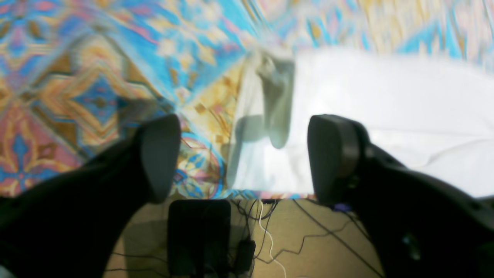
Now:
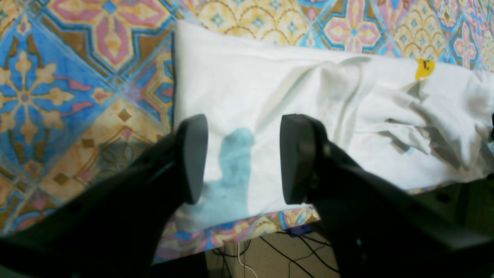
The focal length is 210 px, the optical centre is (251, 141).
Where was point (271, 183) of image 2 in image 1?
hidden
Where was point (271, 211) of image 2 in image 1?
hidden
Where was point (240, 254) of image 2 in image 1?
[262, 218]
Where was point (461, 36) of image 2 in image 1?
out of view
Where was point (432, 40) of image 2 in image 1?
out of view
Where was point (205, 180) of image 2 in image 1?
hidden
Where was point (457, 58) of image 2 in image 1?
out of view
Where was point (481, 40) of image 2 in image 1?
out of view
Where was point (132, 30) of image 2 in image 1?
out of view
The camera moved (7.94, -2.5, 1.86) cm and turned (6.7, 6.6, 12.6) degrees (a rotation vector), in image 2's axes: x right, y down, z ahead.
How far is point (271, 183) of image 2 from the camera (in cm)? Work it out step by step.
In image 1: hidden, so can't triangulate
Estimated depth: about 21.8 cm
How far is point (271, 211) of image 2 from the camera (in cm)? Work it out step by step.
In image 1: hidden, so can't triangulate
Estimated depth: about 22.5 cm
